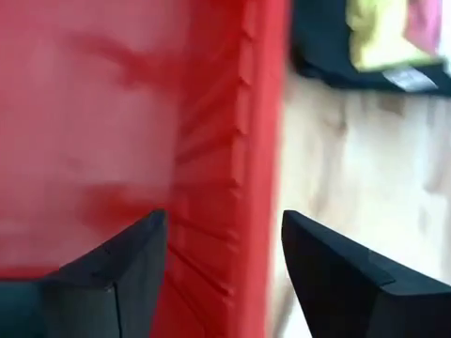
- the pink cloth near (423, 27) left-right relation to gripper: Right
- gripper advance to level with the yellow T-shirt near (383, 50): 232mm
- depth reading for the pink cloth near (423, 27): 282mm
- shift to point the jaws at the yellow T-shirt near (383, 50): Right: 177mm, up: 68mm
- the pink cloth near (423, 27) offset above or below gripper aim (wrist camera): Up: 87mm
